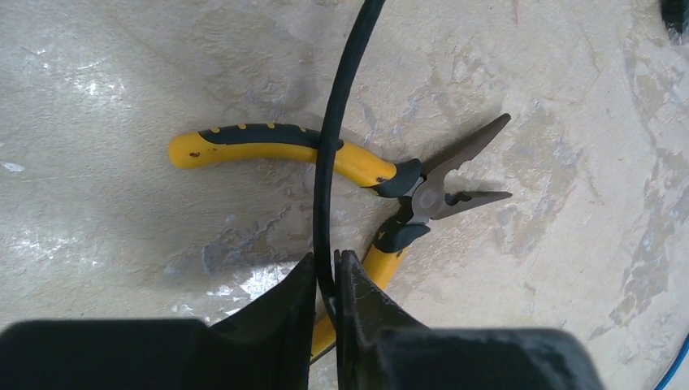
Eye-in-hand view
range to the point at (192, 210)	12.7 centimetres
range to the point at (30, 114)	9.9 centimetres
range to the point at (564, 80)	19.0 centimetres
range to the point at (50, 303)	11.6 centimetres
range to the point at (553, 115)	19.4 centimetres
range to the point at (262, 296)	9.4 centimetres
